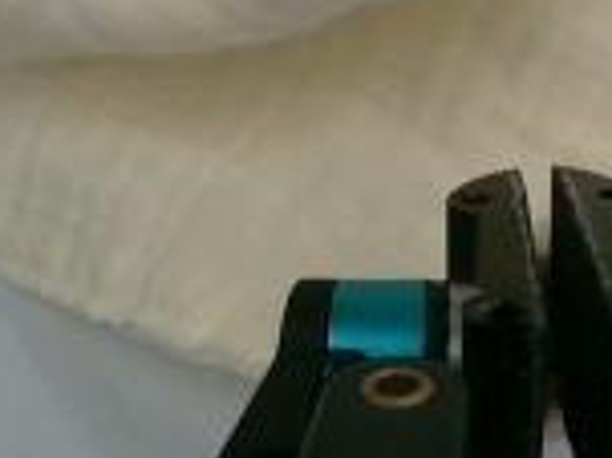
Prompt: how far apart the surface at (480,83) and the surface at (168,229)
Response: About 53 mm, straight-line.

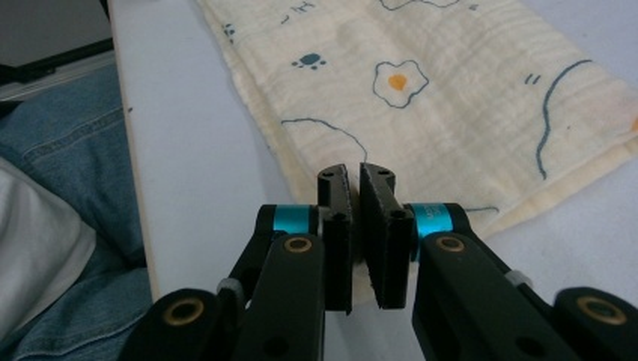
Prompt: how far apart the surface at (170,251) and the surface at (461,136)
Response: About 133 mm, straight-line.

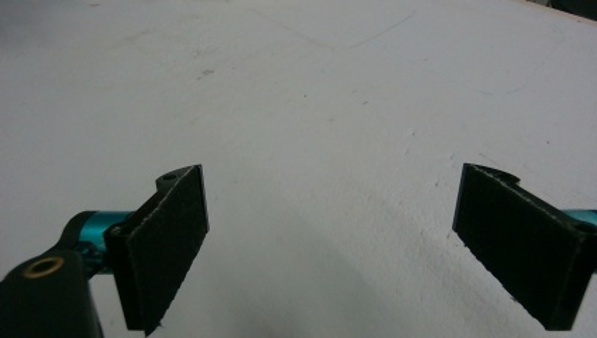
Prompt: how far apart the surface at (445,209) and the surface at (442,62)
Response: About 155 mm, straight-line.

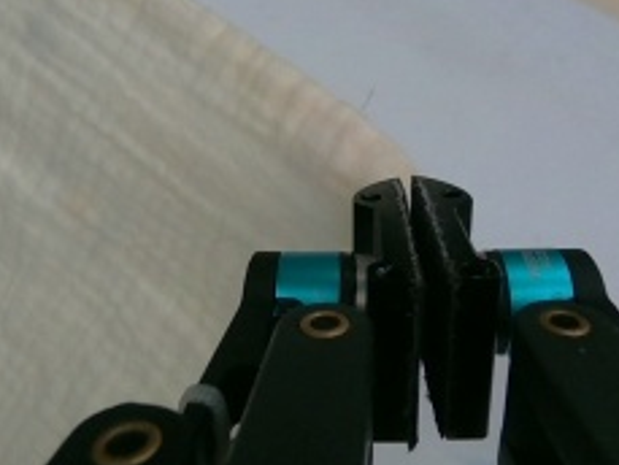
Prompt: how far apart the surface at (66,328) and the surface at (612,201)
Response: About 200 mm, straight-line.

